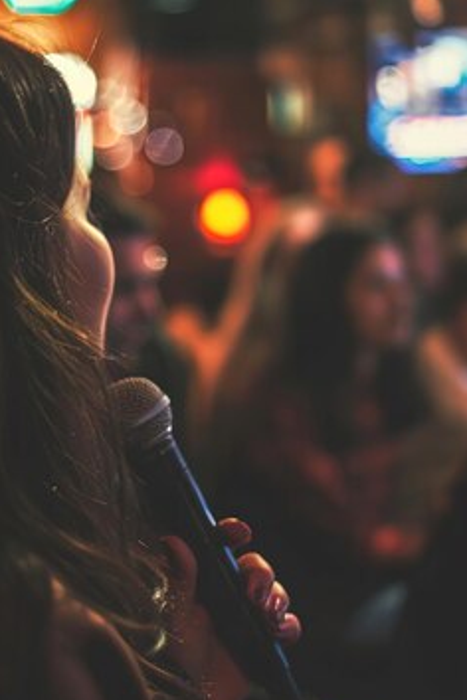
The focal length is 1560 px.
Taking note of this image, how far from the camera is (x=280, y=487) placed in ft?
13.8

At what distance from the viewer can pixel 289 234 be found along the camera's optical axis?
594 cm

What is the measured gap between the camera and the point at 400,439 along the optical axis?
493 centimetres

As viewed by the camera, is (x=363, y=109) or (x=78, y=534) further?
(x=363, y=109)

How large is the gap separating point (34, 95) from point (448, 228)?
8648 mm

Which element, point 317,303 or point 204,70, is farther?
point 204,70

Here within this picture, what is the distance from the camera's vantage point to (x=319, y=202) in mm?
9322

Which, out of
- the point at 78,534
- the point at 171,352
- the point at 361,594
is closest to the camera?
the point at 78,534

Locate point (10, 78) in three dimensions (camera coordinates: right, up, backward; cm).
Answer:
(-21, 26, -145)

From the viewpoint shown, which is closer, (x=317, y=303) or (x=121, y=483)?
(x=121, y=483)

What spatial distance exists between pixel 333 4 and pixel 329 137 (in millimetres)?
1063

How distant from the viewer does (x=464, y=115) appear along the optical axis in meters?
9.93

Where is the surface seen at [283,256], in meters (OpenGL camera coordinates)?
(0.18, 0.34, -5.61)

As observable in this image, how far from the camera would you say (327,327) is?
4.64 m

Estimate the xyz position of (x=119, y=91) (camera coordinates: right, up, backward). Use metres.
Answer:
(-0.92, 2.09, -12.50)

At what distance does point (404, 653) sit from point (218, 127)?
10.4m

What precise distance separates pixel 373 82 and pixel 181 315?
10.3 ft

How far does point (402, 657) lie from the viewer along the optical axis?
3.13 meters

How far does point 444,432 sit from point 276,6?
8.60m

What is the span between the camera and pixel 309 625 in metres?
4.04

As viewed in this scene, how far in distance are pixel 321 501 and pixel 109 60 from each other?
9882 mm

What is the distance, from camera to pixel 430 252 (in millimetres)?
8520

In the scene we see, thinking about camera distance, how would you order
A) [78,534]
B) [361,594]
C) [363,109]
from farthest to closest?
[363,109] → [361,594] → [78,534]
